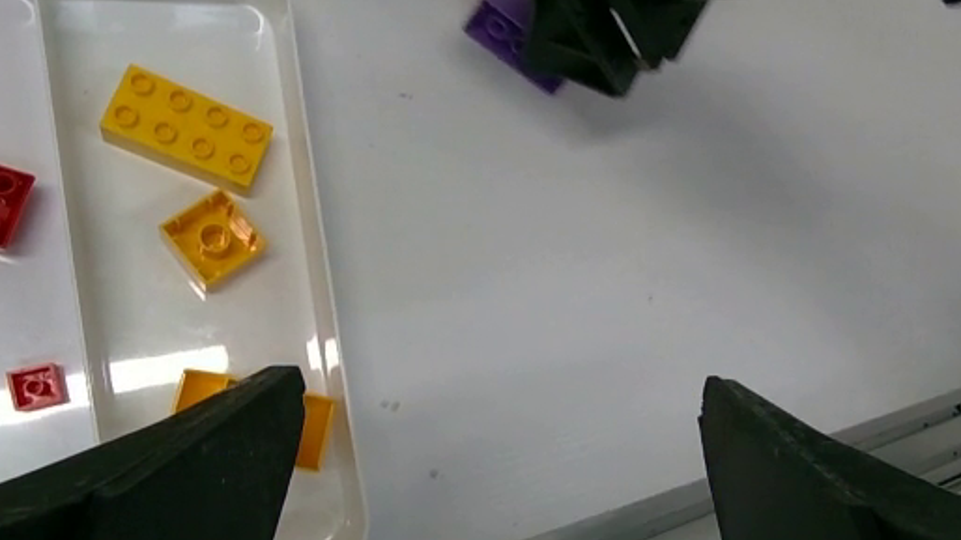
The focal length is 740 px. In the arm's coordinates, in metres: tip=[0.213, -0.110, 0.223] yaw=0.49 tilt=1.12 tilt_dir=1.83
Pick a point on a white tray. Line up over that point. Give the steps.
White tray: at (88, 294)
Where the gripper would land: (333, 417)
Error right in the picture: about -0.100 m
Error up in the picture: about 0.050 m
Picture right, in the arm's axes = (cos(yaw), sin(yaw)) = (cos(0.49), sin(0.49)) = (0.882, 0.471)
Picture up, in the arm's axes = (-sin(yaw), cos(yaw)) = (-0.471, 0.882)
Move = error right * picture right + error up * picture up = -0.100 * (0.882, 0.471) + 0.050 * (-0.471, 0.882) = (-0.112, -0.003) m
New position = tip + move = (0.213, -0.110) + (-0.112, -0.003) = (0.101, -0.113) m
Distance to move = sqrt((-0.112)^2 + (-0.003)^2) = 0.112 m
Lined up before moving (within 0.02 m)? 0.112 >= 0.02, so no
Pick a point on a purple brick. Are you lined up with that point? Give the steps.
Purple brick: at (500, 23)
Where the gripper would land: (333, 417)
Error right in the picture: about 0.076 m
Error up in the picture: about 0.208 m
Picture right, in the arm's axes = (cos(yaw), sin(yaw)) = (cos(0.49), sin(0.49)) = (0.882, 0.471)
Picture up, in the arm's axes = (-sin(yaw), cos(yaw)) = (-0.471, 0.882)
Move = error right * picture right + error up * picture up = 0.076 * (0.882, 0.471) + 0.208 * (-0.471, 0.882) = (-0.031, 0.219) m
New position = tip + move = (0.213, -0.110) + (-0.031, 0.219) = (0.182, 0.109) m
Distance to move = sqrt((-0.031)^2 + 0.219^2) = 0.221 m
Lined up (within 0.02 m)? 0.221 >= 0.02, so no
